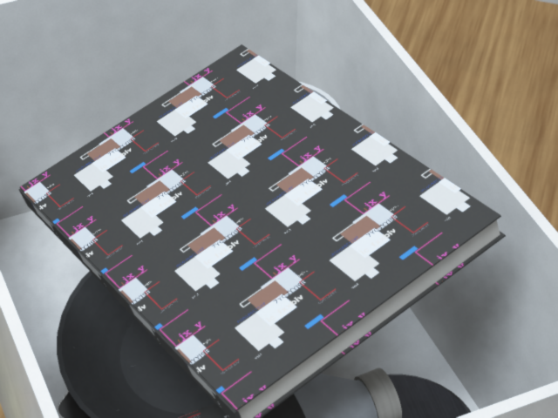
Q1. Straight-line distance, the book at (257,228) to the spot at pixel (201,321)?
A1. approx. 62 mm

Q2. Tell me how far into the scene the spot at pixel (6,302) sits, measured from the camera.
A2. approx. 609 mm

Q3. What is the depth value of the spot at pixel (4,34)?
A3. approx. 793 mm

Q4. What's the depth of the book at (257,228) in this frame?
A4. approx. 657 mm

Q5. what is distance of the spot at pixel (477,125) to the camera
A5. approx. 968 mm

